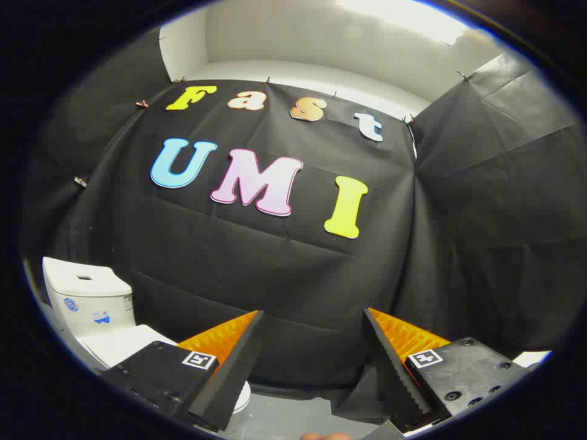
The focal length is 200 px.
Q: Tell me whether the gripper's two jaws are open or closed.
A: The gripper's jaws are open.
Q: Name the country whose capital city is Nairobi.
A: Kenya
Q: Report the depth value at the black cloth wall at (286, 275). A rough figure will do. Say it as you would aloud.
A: Seven hundred eighty-six millimetres.
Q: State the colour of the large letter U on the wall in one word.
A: Blue
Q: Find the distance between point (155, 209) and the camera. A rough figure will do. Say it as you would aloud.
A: Eight hundred three millimetres.
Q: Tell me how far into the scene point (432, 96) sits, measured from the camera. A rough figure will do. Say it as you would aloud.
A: One thousand seven hundred nineteen millimetres.
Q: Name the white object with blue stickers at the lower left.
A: A toilet
